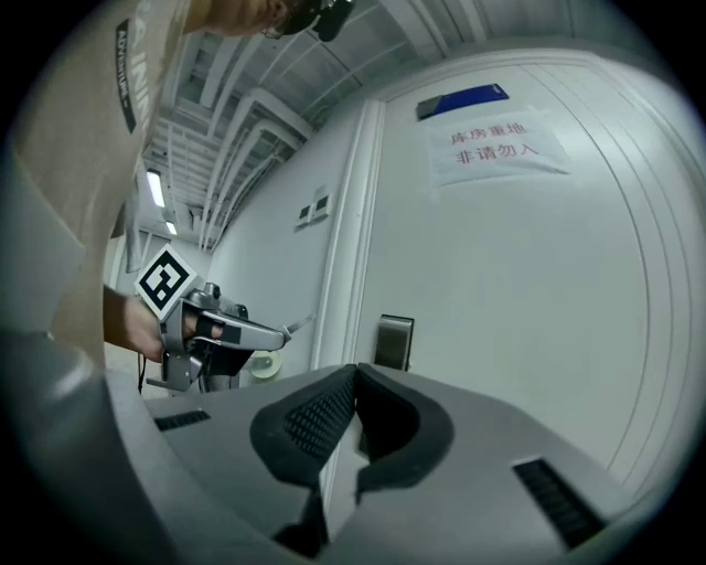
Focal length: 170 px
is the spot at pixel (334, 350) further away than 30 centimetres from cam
Yes
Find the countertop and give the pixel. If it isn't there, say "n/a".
n/a
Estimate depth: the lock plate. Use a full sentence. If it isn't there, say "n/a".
The range from the camera to the lock plate is 30.8 centimetres.
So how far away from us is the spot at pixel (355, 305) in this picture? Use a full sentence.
The estimated depth of the spot at pixel (355, 305) from the camera is 38.7 centimetres.
